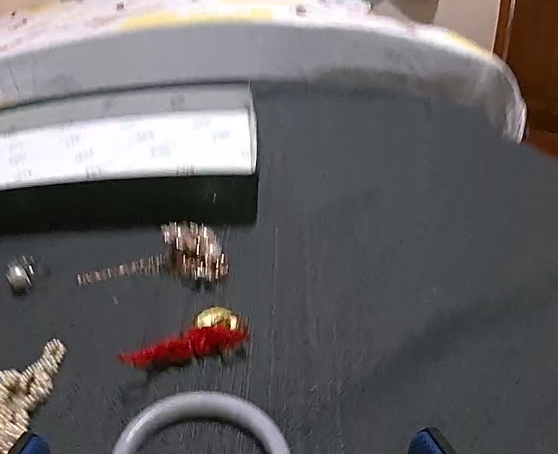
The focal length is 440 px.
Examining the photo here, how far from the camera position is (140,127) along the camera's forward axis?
16.48 inches

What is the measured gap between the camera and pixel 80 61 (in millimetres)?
593

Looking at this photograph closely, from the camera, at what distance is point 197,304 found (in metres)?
0.222

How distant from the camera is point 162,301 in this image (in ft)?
0.732

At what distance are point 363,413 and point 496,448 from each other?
0.063 m

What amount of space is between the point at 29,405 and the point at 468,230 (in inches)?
11.40

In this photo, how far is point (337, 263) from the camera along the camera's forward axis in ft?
0.841

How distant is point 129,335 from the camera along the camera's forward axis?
201 millimetres

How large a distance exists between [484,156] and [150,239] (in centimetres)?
34.1

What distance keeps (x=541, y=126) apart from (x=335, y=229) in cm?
243.6

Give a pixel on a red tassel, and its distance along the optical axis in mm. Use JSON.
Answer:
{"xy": [189, 343], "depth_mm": 189}

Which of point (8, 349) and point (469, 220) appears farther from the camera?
point (469, 220)

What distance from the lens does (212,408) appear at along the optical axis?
16.6 centimetres

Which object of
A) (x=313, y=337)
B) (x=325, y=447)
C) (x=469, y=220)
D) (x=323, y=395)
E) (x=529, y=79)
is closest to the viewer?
(x=325, y=447)

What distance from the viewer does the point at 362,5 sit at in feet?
4.972

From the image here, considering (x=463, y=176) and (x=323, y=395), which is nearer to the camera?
(x=323, y=395)

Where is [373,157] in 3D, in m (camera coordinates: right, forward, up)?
(0.084, 0.387, 0.063)

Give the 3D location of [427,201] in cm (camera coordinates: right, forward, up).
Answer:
(11.4, 32.7, 2.3)

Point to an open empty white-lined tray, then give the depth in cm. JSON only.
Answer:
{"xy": [81, 206], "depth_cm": 27.4}
